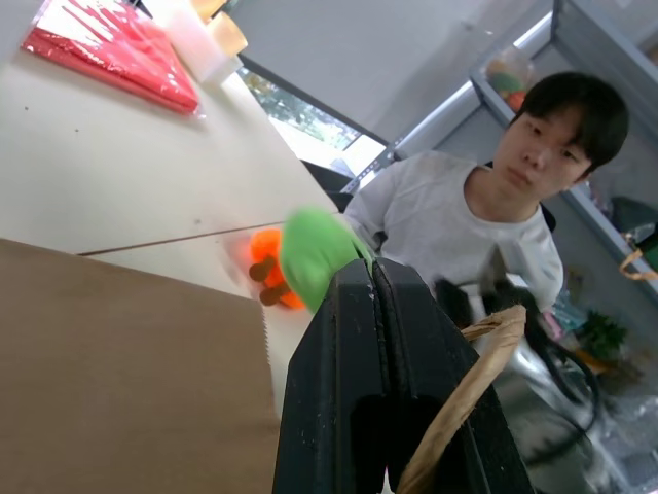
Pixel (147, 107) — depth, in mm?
466 millimetres

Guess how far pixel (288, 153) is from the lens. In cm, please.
72.8 centimetres

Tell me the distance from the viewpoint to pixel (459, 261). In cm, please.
86.0 centimetres

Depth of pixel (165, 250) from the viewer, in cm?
34.5 centimetres

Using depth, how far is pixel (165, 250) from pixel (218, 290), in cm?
5.7 centimetres

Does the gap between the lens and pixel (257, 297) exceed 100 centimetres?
No

